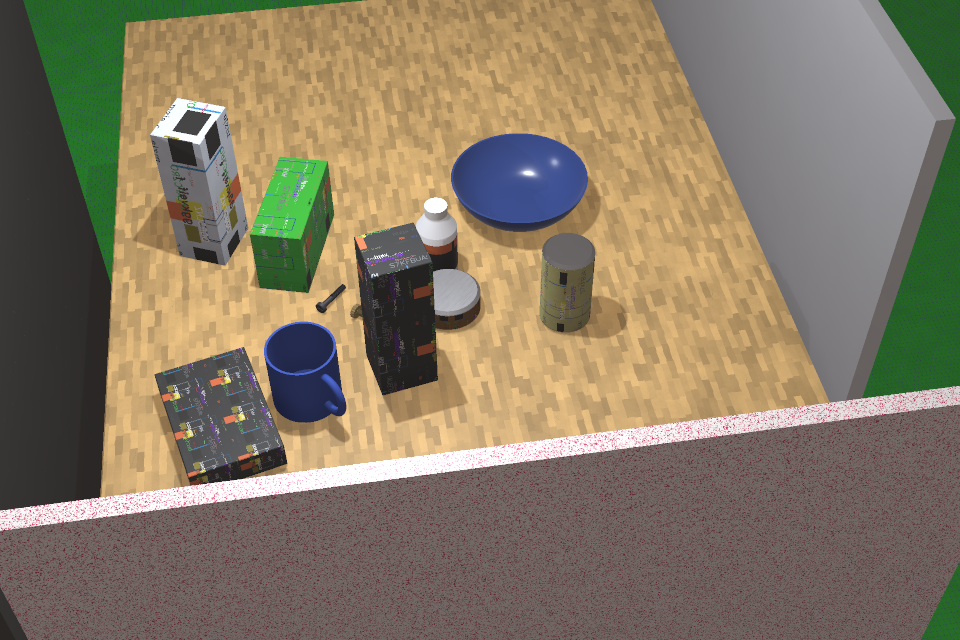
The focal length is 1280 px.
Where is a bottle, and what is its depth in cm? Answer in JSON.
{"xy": [439, 234], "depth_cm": 165.4}
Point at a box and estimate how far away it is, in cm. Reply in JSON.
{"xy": [292, 224], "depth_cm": 165.0}
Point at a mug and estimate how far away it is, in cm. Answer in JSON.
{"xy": [306, 388], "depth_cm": 151.0}
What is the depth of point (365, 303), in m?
1.523
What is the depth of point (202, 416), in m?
1.517
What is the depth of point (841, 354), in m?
1.517
